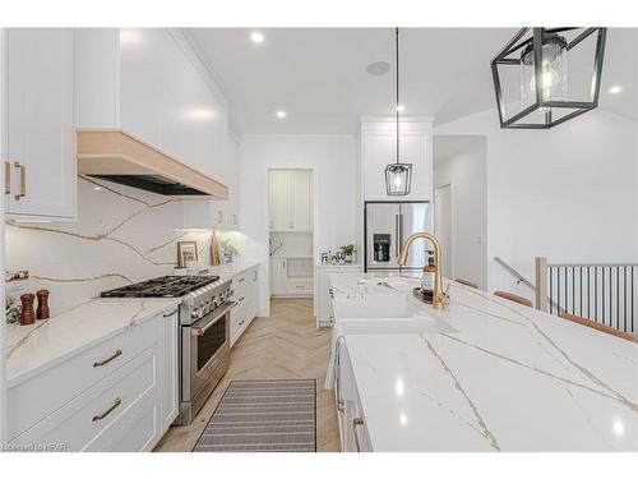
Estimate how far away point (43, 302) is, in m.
1.471
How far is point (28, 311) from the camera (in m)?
1.398
